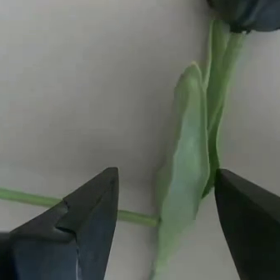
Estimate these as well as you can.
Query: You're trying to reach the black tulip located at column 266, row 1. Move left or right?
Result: right
